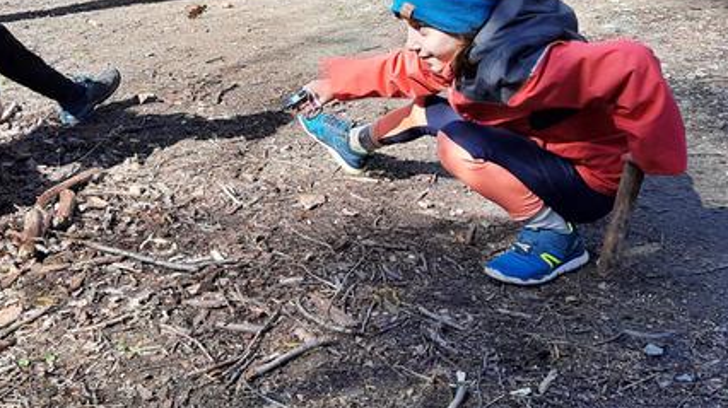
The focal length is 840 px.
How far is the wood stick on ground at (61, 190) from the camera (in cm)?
338.7
